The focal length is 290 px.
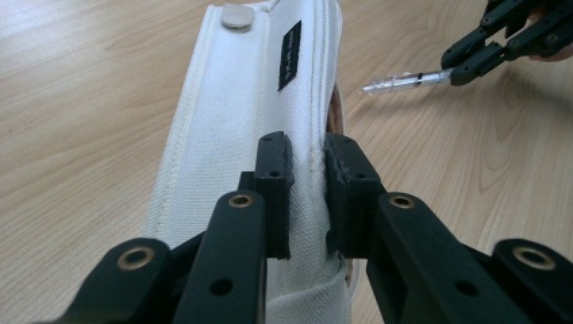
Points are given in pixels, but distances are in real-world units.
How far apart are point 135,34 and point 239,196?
22.1cm

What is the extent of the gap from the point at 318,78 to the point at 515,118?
0.875 feet

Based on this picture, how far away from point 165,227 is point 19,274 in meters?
0.068

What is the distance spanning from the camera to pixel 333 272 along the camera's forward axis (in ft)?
0.311

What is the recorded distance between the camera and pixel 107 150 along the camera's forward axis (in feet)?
0.590

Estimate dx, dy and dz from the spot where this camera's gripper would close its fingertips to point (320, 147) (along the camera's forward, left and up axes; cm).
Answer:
(0.2, -0.3, 0.8)

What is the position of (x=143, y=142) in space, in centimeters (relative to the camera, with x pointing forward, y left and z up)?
(18.8, 9.2, 1.3)

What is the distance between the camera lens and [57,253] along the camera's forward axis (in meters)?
0.147

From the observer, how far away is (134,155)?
0.182 m

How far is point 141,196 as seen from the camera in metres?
0.170

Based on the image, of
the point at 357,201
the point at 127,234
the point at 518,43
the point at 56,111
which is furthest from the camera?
the point at 518,43

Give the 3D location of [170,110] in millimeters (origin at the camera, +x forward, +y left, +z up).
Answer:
(205, 81, 37)

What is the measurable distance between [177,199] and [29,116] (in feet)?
0.361

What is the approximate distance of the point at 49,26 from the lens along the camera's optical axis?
0.218m

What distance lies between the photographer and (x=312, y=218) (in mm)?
98

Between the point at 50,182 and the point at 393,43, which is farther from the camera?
the point at 393,43

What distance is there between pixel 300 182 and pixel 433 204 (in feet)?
0.501

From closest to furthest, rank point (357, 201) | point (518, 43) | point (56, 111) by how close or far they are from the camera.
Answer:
point (357, 201)
point (56, 111)
point (518, 43)

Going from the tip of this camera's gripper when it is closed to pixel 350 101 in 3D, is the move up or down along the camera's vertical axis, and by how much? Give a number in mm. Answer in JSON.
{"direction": "up", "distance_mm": 53}

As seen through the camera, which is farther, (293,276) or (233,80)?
(233,80)

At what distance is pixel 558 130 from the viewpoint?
0.974 feet

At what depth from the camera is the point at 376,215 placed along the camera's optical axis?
0.251 feet

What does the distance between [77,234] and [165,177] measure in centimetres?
5.2

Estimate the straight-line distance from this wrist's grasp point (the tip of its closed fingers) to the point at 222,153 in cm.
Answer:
8.3

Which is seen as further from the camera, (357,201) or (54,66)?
(54,66)

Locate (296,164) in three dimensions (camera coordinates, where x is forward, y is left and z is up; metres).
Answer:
(0.109, -0.004, -0.001)

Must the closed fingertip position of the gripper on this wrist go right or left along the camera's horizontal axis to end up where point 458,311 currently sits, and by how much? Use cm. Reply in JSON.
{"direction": "right", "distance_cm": 1.7}
